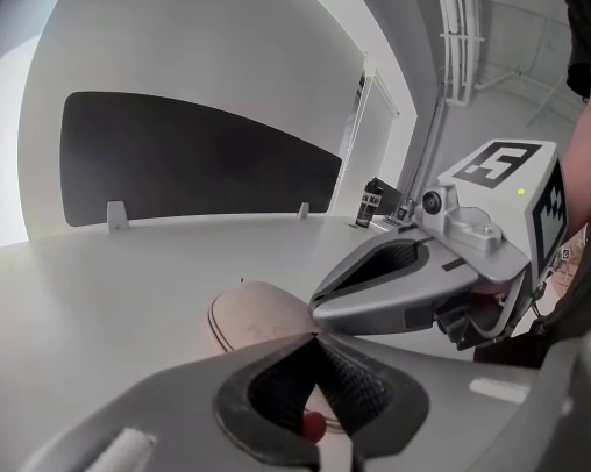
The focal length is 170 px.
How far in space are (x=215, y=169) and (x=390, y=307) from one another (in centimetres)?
41.7

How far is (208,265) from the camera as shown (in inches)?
10.22

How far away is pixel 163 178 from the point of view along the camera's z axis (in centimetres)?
30.5

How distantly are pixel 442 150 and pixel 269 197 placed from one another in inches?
121.72

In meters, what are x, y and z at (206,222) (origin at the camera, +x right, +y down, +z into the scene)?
(-0.211, -0.034, 0.403)

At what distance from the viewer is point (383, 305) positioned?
0.083m

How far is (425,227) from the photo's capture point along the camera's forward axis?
11.5cm

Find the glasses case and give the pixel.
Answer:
(253,314)

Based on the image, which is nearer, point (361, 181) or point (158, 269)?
point (158, 269)

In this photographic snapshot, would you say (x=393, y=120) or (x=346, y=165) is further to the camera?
(x=393, y=120)

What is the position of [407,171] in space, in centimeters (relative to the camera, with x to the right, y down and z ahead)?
(122.1, -74.8, 167.5)

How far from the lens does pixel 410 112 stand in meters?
1.245

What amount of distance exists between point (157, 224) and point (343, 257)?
423mm

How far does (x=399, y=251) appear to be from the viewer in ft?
0.392

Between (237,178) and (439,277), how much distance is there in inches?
17.33

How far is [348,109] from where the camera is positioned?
864 mm

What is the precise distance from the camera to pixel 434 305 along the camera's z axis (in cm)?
7.6

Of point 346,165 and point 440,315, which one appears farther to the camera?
point 346,165
